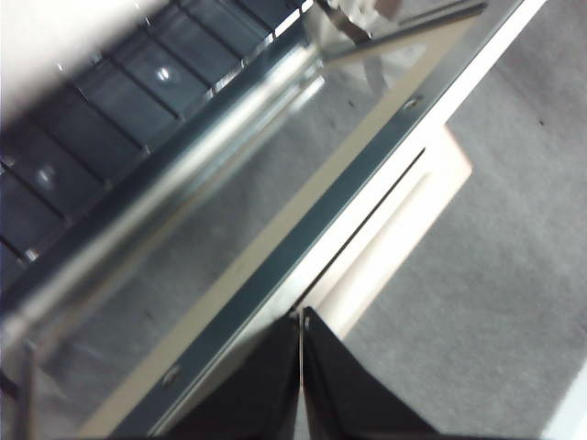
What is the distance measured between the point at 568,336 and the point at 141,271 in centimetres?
31.3

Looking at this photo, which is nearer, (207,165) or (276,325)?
(276,325)

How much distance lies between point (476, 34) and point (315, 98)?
21.0cm

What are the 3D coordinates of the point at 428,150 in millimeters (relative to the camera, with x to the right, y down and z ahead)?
(45, -24, 146)

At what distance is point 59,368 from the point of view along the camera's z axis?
0.850 feet

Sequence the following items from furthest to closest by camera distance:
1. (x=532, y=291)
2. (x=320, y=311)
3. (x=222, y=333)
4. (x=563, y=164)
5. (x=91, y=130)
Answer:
(x=563, y=164) > (x=532, y=291) > (x=91, y=130) > (x=320, y=311) > (x=222, y=333)

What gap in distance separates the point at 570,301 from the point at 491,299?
65 mm

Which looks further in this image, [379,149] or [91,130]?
[91,130]

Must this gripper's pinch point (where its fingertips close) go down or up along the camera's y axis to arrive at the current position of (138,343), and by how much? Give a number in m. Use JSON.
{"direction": "down", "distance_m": 0.049}

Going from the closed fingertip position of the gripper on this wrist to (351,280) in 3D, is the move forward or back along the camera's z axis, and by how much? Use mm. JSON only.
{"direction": "forward", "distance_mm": 26}

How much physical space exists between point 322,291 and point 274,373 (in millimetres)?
44

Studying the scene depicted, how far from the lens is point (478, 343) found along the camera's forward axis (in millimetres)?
303

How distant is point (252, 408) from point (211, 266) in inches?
8.66

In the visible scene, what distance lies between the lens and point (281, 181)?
0.308m

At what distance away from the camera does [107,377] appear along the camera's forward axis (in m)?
0.262

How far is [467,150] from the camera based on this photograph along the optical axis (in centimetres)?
33.8

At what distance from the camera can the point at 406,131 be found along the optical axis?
11.6 cm

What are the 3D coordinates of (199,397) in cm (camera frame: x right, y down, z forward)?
(-2.6, 4.5, 10.6)

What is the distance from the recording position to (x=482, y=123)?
0.346 m

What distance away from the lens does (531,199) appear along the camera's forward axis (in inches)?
13.21

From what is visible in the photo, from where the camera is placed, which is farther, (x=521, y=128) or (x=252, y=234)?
(x=521, y=128)

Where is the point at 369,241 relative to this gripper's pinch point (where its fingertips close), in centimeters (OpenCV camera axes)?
(2.3, -2.2, 2.2)

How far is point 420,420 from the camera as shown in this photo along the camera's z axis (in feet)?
0.226

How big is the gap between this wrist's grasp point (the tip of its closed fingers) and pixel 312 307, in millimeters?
7

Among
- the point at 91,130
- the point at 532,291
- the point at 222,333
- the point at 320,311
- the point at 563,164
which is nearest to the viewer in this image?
the point at 222,333

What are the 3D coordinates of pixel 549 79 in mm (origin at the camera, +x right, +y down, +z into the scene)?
(218, -124, 366)

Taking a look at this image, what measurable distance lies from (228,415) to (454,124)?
0.324 meters
